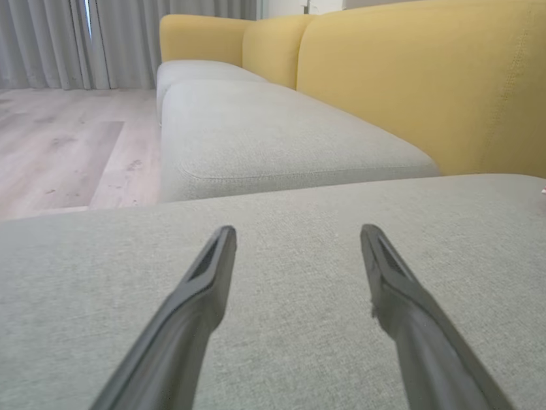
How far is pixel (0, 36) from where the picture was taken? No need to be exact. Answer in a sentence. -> I'd say 2767 mm.
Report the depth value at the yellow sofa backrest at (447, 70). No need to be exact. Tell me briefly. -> Roughly 669 mm from the viewpoint.
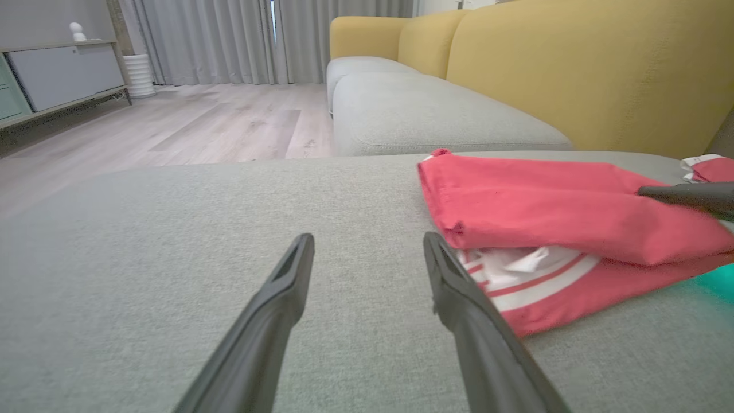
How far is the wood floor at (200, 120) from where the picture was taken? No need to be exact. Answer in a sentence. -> I'd say 1898 mm.
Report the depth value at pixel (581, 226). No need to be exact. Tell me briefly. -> Roughly 191 mm from the viewpoint.
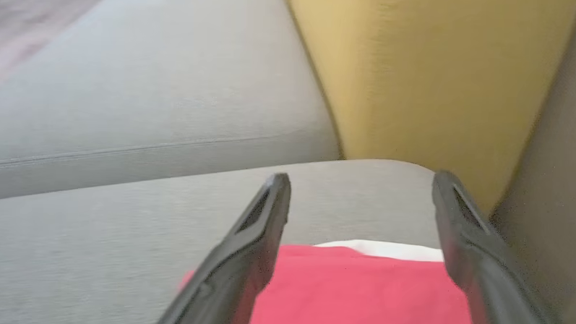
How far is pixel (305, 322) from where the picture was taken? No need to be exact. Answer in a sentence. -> I'd say 216 mm.
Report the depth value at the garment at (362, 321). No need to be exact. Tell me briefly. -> Roughly 208 mm from the viewpoint.
